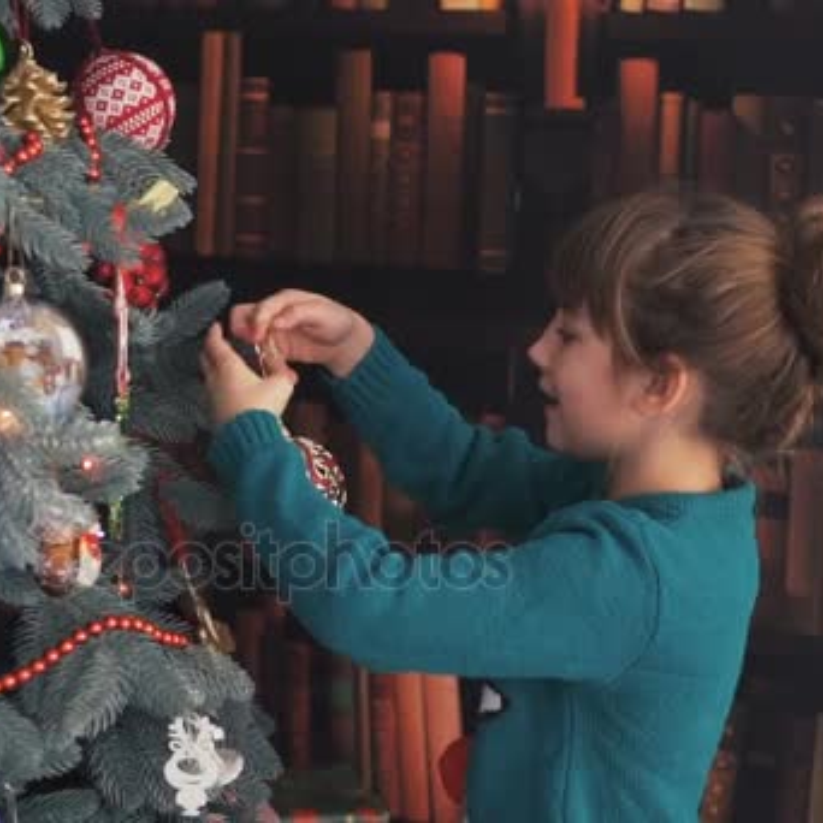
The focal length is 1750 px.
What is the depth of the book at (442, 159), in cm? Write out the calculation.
Endpoints: (449, 51), (440, 267)
True span ≈ 29.0 cm
Span in the image = √((449 - 440)² + (267 - 51)²) = 216 px
Depth = focal length × true span / span in the image = 1750 × 29.0 / 216 = 235.0 cm
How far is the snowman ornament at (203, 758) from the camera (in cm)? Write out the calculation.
Endpoints: (196, 712), (196, 816)
True span ≈ 8.5 cm
Span in the image = 816 - 712 = 104 px
Depth = focal length × true span / span in the image = 1750 × 8.5 / 104 = 143.0 cm
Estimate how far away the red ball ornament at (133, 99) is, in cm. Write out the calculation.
Endpoints: (133, 51), (133, 142)
True span ≈ 8.1 cm
Span in the image = 142 - 51 = 91 px
Depth = focal length × true span / span in the image = 1750 × 8.1 / 91 = 155.8 cm
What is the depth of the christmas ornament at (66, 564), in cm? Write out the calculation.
Endpoints: (37, 570), (102, 569)
True span ≈ 5.1 cm
Span in the image = √((102 - 37)² + (570 - 569)²) = 65 px
Depth = focal length × true span / span in the image = 1750 × 5.1 / 65 = 137.3 cm
